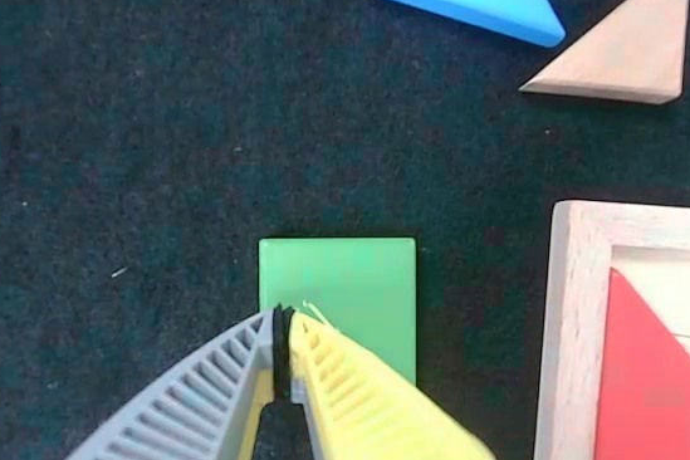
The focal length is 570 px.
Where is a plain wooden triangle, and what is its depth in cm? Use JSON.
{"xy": [629, 58], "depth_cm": 12.8}
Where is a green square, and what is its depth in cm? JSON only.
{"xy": [357, 280], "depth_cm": 12.8}
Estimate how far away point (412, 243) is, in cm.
12.6
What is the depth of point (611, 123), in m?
0.135
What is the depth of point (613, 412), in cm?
13.0
